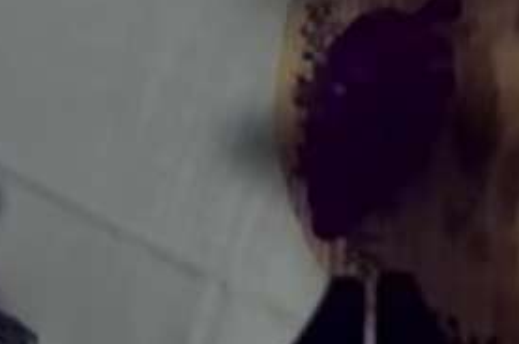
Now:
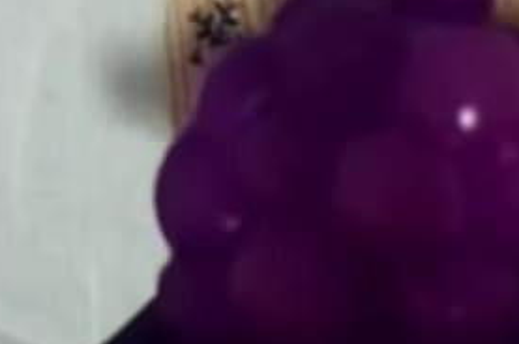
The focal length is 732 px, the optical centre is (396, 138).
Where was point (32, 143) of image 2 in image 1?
[172, 75]
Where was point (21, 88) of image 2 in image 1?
[176, 38]
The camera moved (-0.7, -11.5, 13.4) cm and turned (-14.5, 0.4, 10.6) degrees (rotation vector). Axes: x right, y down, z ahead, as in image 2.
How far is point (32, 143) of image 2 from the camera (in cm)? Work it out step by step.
Same point in image 1: (172, 75)
Lens distortion: too large to triangulate
Depth ~ 25.7 cm
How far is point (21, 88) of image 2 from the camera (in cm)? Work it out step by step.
Same point in image 1: (176, 38)
Lens distortion: too large to triangulate
Depth ~ 25.1 cm
